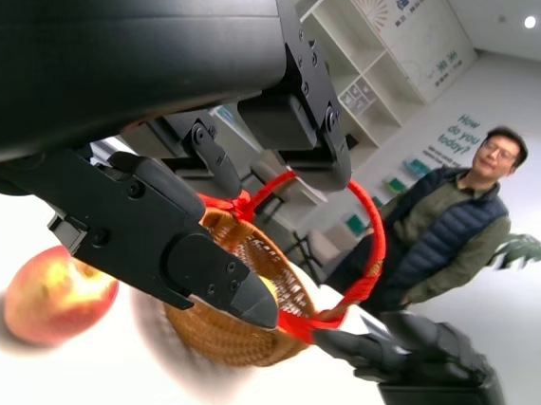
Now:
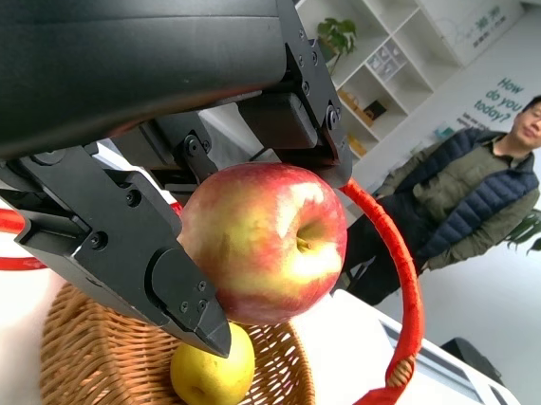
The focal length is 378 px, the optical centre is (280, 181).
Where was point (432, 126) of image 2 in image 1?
[400, 158]
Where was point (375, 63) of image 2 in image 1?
[347, 99]
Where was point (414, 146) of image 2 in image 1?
[384, 176]
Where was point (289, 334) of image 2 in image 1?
[299, 287]
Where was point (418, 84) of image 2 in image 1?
[387, 119]
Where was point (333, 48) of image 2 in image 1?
hidden
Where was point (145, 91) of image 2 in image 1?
on the gripper
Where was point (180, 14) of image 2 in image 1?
on the gripper
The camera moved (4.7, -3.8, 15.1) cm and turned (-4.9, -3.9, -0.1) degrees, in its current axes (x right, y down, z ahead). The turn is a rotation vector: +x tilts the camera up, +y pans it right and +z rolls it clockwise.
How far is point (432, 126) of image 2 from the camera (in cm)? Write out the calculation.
Match in image 1: (400, 158)
Lens distortion: small
Without the rotation = (400, 158) rotated by (4.9, 3.9, 0.1) degrees = (430, 125)
Shift in x = 430 - 432 = -2 px, too small to triangulate
Depth ≈ 361.3 cm
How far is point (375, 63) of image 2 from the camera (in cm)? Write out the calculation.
Match in image 1: (347, 99)
Lens distortion: small
Without the rotation = (347, 99) rotated by (4.9, 3.9, 0.1) degrees = (376, 63)
Shift in x = 376 - 375 = 1 px, too small to triangulate
Depth ≈ 379.8 cm
